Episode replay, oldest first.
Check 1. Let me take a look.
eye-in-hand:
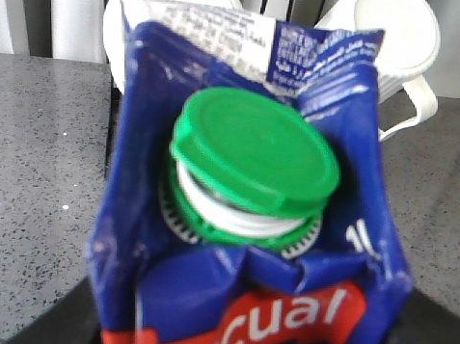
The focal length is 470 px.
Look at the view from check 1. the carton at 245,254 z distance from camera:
71 mm
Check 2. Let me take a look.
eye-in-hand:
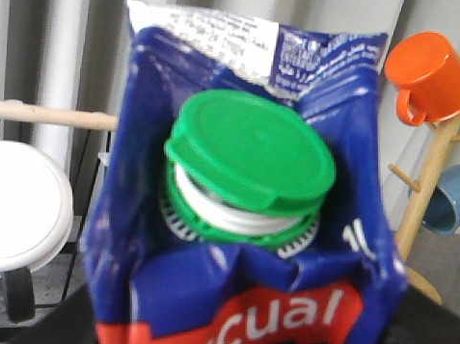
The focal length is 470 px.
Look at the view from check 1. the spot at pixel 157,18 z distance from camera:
91 mm
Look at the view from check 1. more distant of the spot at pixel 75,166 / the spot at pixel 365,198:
The spot at pixel 75,166
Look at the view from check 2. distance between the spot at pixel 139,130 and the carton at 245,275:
28 mm
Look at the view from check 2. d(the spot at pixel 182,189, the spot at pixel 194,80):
24 mm
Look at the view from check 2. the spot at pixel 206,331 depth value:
70 mm
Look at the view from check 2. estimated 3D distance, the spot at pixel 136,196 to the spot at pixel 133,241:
7 mm
